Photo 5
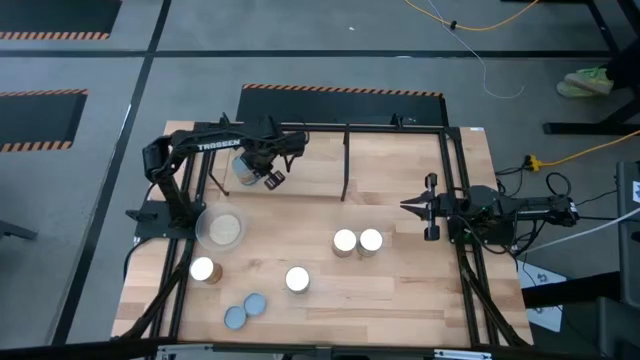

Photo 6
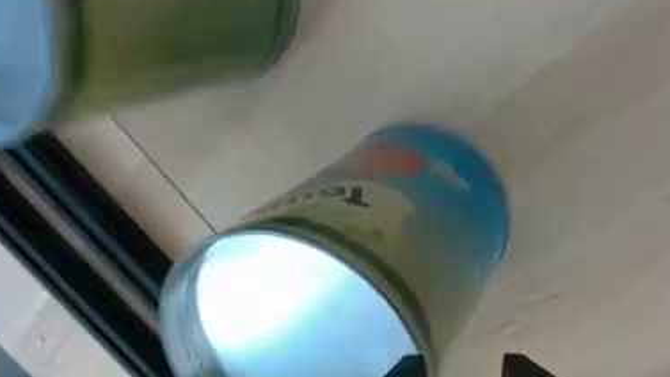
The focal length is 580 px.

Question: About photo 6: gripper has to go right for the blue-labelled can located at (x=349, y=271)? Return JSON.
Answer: {"result": false}

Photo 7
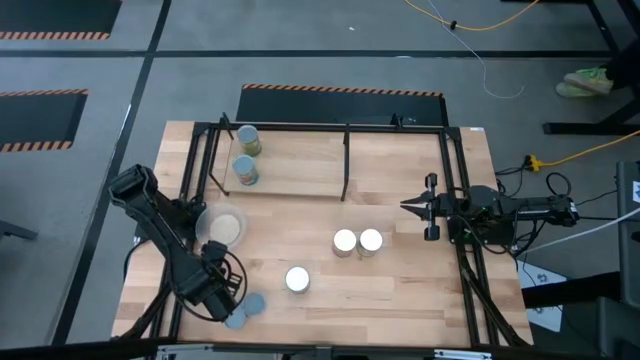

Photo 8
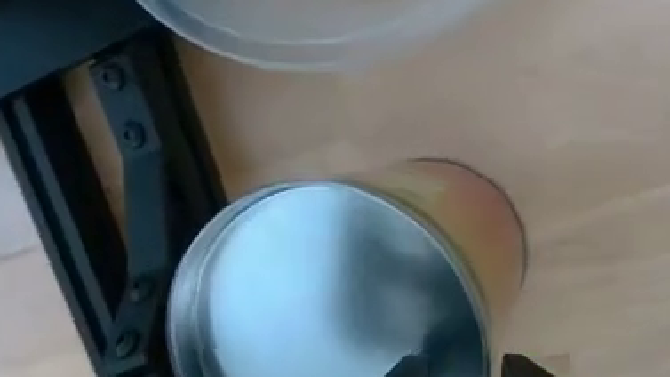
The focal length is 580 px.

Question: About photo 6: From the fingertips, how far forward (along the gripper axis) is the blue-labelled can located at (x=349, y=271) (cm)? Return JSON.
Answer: {"result_cm": 1.7}

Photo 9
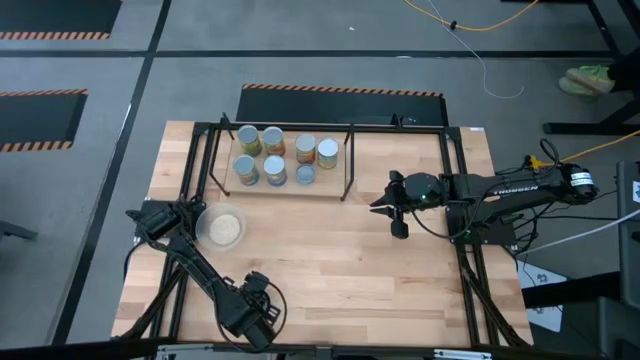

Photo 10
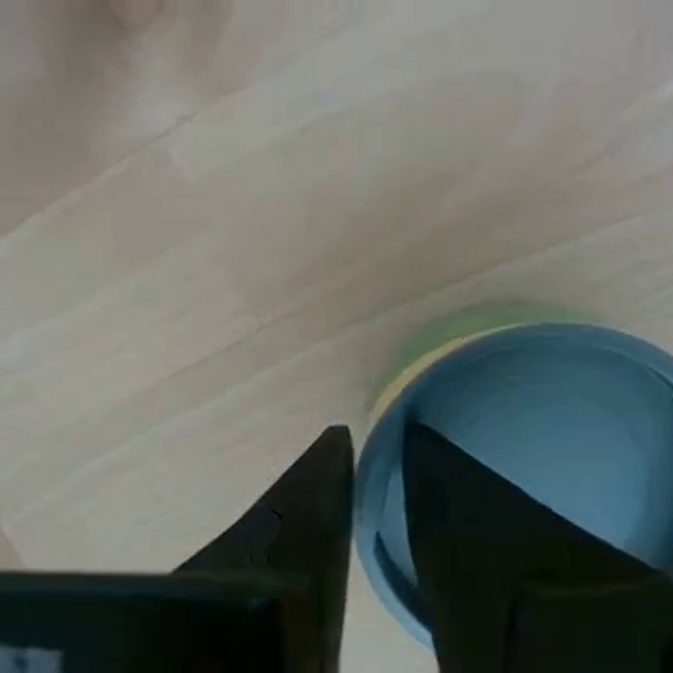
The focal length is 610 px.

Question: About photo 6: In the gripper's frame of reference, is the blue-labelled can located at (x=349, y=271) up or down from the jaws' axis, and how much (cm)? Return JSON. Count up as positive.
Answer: {"up_cm": 1.5}

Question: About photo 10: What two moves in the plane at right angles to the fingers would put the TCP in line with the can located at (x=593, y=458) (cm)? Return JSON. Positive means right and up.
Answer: {"right_cm": 4.7, "up_cm": -1.0}

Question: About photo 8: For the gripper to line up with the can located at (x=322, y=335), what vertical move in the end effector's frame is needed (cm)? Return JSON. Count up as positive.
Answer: {"up_cm": 0.5}

